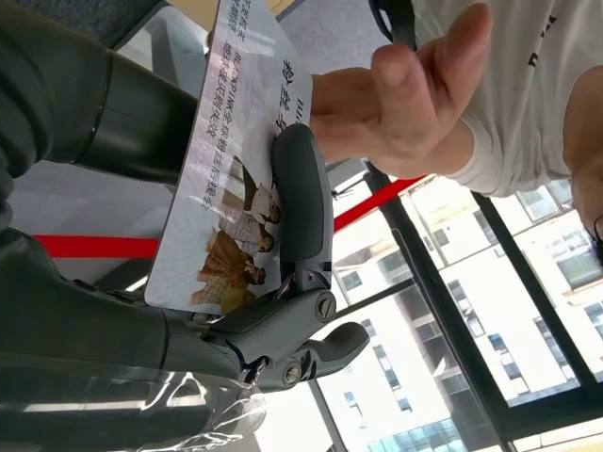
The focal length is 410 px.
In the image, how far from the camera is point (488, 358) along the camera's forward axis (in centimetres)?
317.4

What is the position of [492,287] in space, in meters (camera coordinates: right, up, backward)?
(1.516, -0.491, -3.240)

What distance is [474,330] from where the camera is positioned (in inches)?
128.06

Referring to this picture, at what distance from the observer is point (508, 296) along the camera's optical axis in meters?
3.18

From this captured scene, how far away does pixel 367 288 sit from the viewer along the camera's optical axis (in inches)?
149.01

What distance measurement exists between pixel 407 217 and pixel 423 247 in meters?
0.30

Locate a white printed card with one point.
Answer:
(231, 179)

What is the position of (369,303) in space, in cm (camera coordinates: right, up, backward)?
(63.0, -71.9, -376.1)

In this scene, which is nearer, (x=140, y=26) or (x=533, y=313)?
(x=140, y=26)

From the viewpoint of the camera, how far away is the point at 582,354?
9.486ft

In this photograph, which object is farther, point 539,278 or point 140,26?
point 539,278

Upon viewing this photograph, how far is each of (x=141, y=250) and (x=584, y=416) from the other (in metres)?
3.21

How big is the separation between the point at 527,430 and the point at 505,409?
19.0 cm

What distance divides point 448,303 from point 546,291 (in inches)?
27.95

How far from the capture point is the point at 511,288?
3.18m

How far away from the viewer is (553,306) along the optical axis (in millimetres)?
3023

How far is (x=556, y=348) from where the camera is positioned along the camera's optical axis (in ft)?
9.75
